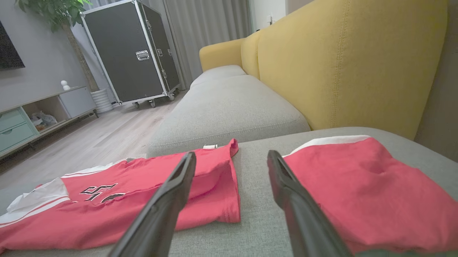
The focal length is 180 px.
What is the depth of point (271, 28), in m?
1.036
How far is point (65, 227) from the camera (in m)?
0.211
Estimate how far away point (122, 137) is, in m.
1.662
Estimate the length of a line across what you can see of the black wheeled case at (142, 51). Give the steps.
Real size ≈ 103.6 cm
Endpoints: (101, 64), (168, 44)
Size in the image = sqrt((168 - 101)^2 + (64 - 44)^2) = 70 px
